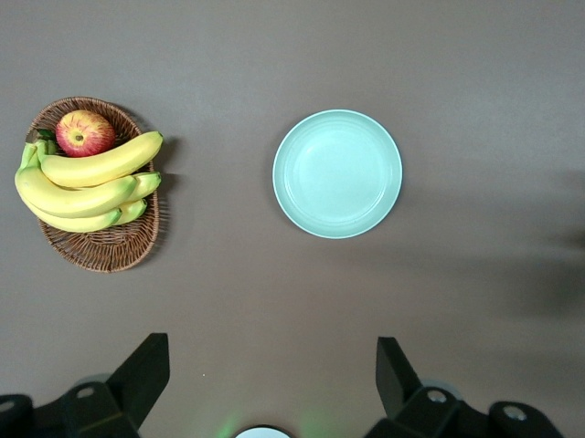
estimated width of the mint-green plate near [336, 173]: 20 cm
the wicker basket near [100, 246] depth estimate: 61 cm
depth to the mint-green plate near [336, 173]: 57 cm
